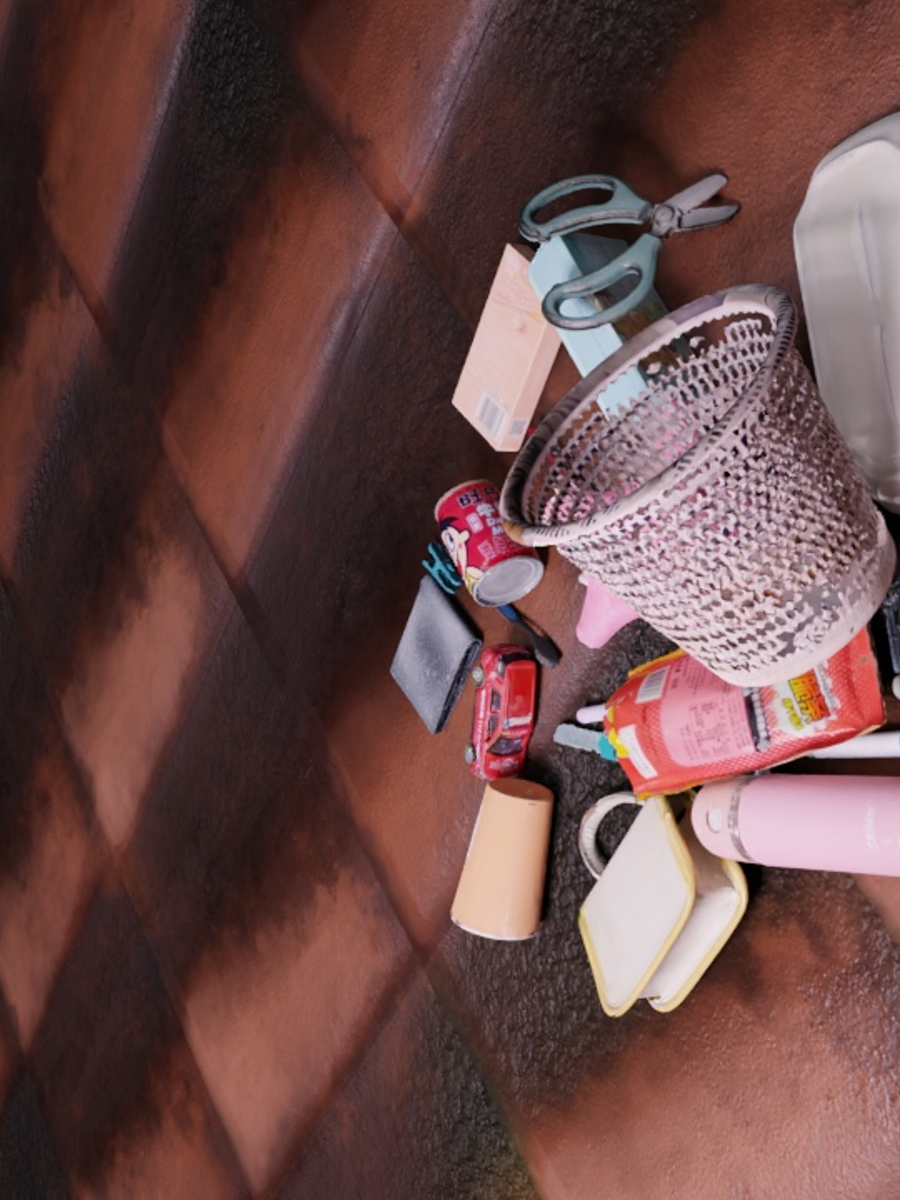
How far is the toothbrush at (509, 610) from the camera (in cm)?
135.1
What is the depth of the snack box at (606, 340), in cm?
117.0
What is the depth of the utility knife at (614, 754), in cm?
122.5
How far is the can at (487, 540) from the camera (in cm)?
131.5
